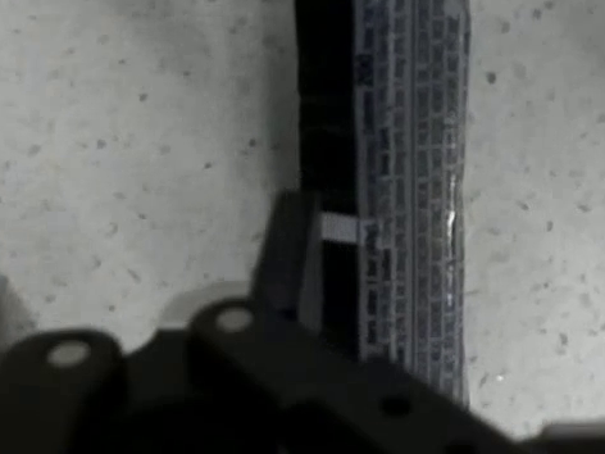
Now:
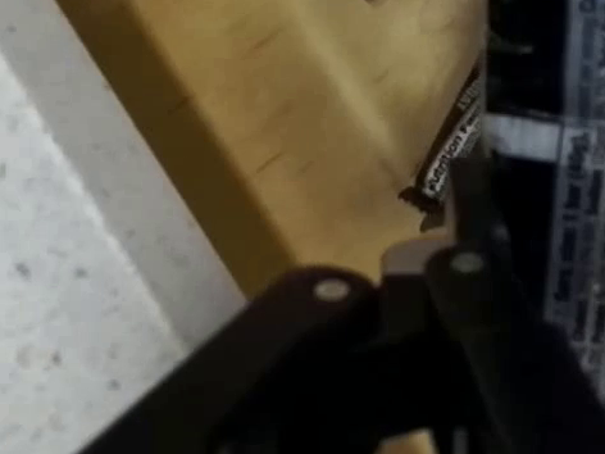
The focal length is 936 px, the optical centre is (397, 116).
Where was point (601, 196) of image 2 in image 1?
moved
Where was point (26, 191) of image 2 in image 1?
out of view
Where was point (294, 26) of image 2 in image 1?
out of view
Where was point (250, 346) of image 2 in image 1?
on the gripper
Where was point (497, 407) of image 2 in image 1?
on the gripper
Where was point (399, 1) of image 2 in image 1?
out of view
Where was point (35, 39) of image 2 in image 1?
out of view
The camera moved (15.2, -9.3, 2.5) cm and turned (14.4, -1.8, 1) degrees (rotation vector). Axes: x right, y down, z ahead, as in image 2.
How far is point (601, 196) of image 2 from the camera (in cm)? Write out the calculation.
Same point in image 1: it moved, so can't triangulate
Depth ≈ 14.6 cm
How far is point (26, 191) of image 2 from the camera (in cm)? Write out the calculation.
Same point in image 1: out of view, so can't triangulate
Depth ≈ 16.6 cm
